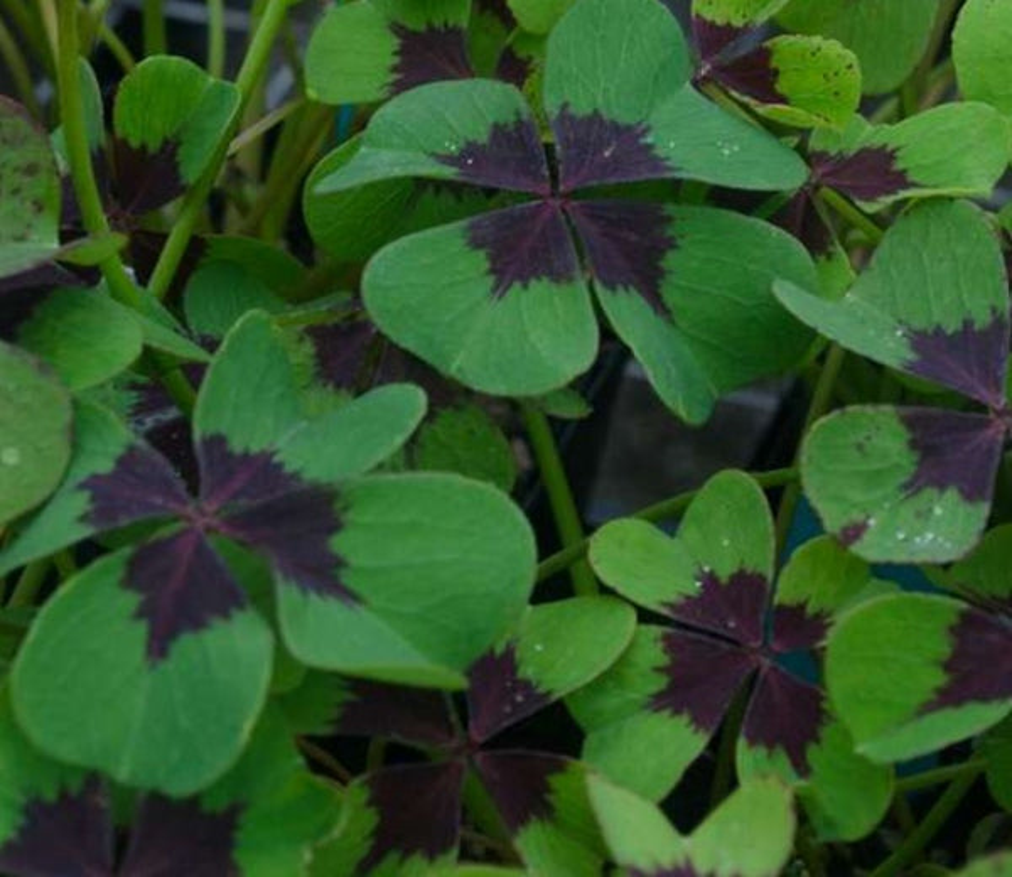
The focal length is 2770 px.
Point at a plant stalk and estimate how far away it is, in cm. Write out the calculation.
Position in the image: (810, 419)
Edge pixels: (776, 555), (837, 344)
Size in pixels = √((837 − 776)² + (555 − 344)²) = 220 px
True size ≈ 2.6 cm
Distance = focal length × true size ÷ size in pixels = 2770 × 2.6 ÷ 220 = 32.7 cm
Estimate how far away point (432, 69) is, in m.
0.320
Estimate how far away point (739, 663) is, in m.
0.282
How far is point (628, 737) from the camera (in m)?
0.273
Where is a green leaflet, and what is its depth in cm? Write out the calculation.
Position in the image: (417, 582)
Edge pixels: (302, 660), (515, 511)
Size in pixels = √((515 − 302)² + (660 − 511)²) = 260 px
True size ≈ 2.4 cm
Distance = focal length × true size ÷ size in pixels = 2770 × 2.4 ÷ 260 = 25.6 cm
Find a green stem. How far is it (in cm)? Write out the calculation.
Position in the image: (656, 513)
Edge pixels: (538, 567), (795, 469)
Size in pixels = √((795 − 538)² + (567 − 469)²) = 275 px
True size ≈ 3.0 cm
Distance = focal length × true size ÷ size in pixels = 2770 × 3.0 ÷ 275 = 30.2 cm
